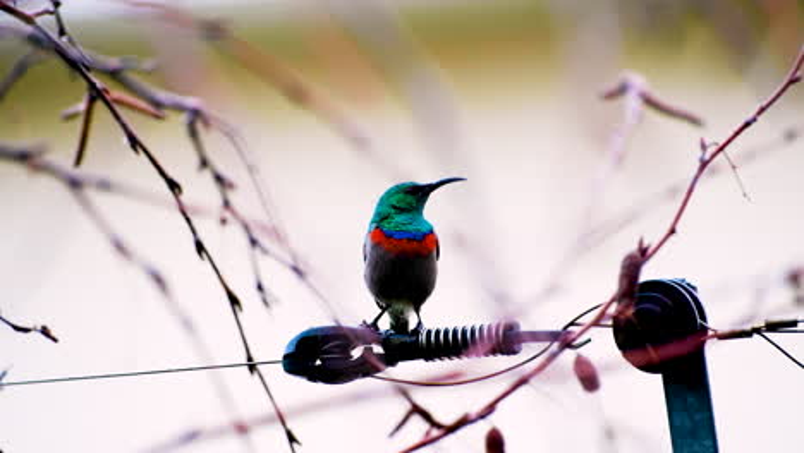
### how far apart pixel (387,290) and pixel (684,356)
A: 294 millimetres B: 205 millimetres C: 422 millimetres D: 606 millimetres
A

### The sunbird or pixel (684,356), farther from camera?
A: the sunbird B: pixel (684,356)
A

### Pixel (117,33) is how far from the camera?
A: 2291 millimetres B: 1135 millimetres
B

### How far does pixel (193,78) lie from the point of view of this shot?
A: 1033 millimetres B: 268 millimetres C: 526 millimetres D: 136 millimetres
C

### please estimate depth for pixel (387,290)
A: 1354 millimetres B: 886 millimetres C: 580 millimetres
B

